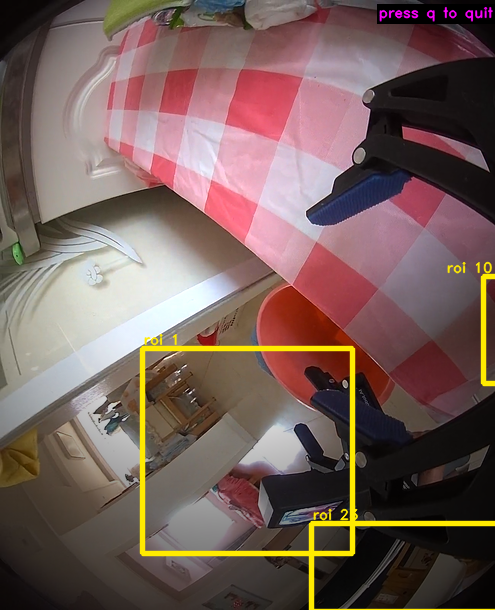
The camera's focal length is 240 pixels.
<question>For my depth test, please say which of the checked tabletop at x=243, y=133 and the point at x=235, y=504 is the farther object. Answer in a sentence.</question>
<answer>The point at x=235, y=504 lies farther out.</answer>
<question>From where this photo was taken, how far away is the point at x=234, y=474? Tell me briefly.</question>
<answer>135.4 inches or so.</answer>
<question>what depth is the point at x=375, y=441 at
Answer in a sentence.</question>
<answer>It's 2.4 inches away.</answer>
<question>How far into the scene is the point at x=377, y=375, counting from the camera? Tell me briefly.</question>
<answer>12.3 inches.</answer>
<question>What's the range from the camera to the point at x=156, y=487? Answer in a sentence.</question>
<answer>It's about 57.5 inches away.</answer>
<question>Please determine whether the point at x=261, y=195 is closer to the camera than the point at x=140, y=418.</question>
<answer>Yes.</answer>
